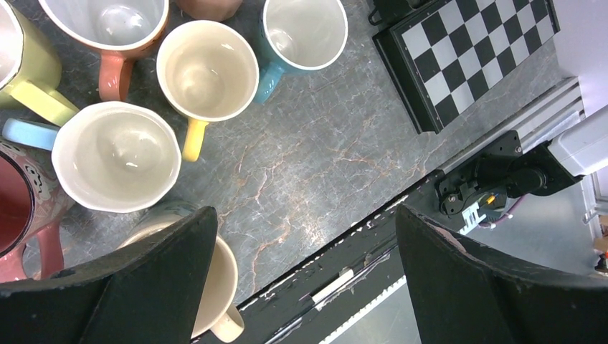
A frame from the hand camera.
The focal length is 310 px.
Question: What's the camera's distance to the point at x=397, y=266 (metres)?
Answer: 0.476 m

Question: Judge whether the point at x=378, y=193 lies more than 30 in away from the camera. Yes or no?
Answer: no

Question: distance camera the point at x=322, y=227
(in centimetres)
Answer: 42.4 cm

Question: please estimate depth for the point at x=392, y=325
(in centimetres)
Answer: 48.7 cm

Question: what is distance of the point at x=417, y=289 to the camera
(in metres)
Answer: 0.118 m

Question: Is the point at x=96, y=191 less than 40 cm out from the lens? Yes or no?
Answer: yes

